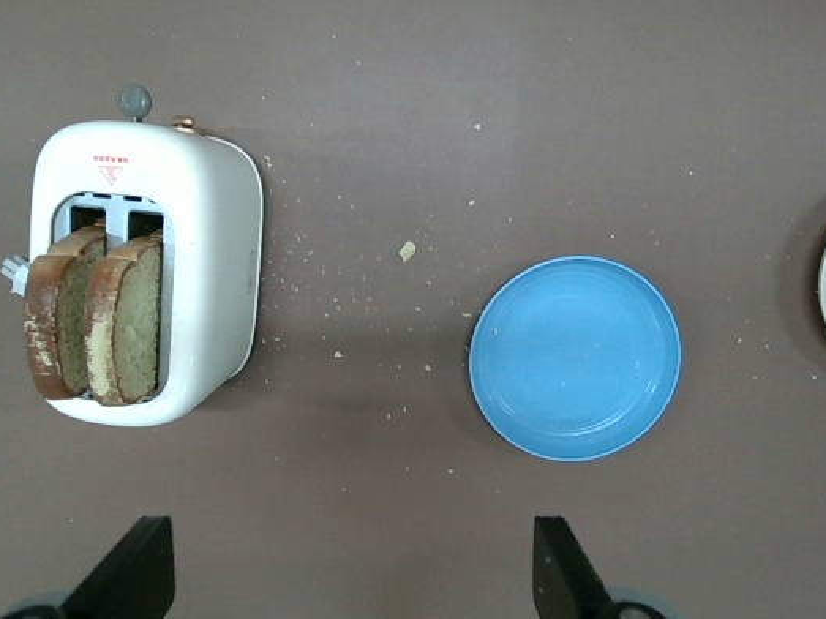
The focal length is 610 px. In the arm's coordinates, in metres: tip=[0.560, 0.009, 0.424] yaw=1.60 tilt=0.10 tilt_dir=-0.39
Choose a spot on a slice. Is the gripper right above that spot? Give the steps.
Slice: pixel (123, 294)
Where the gripper would land: (401, 282)
Offset right in the image ≈ -0.166 m
Offset up in the image ≈ 0.028 m
Image right, in the arm's axes = (cos(yaw), sin(yaw)) = (cos(1.60), sin(1.60)) = (-0.029, 1.000)
Image up, in the arm's axes = (-sin(yaw), cos(yaw)) = (-1.000, -0.029)
Move = offset right × image right + offset up × image up = -0.166 × (-0.029, 1.000) + 0.028 × (-1.000, -0.029) = (-0.023, -0.167) m
New position = tip + move = (0.560, 0.009) + (-0.023, -0.167) = (0.537, -0.158) m
Length of the move = √((-0.023)² + (-0.167)²) = 0.169 m
Lined up (within 0.02 m)? 0.169 ≥ 0.02, so no
